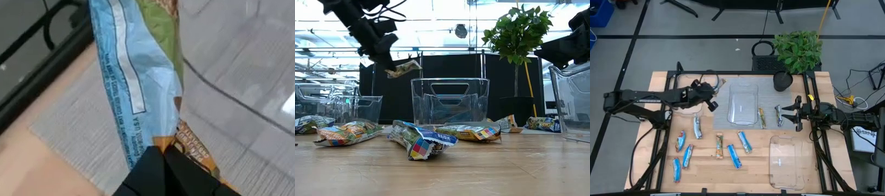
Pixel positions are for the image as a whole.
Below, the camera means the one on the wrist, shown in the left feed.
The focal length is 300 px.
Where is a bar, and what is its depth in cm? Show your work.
Position in the image: (133, 54)
Edges: (98, 54), (178, 42)
Span in the image = √((178 − 98)² + (54 − 42)²) = 81 px
Real span ≈ 3.1 cm
Depth = focal length × real span / span in the image = 300 × 3.1 / 81 = 11.5 cm
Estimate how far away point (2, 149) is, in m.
0.335
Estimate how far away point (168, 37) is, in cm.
11.3
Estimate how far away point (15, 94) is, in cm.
35.4
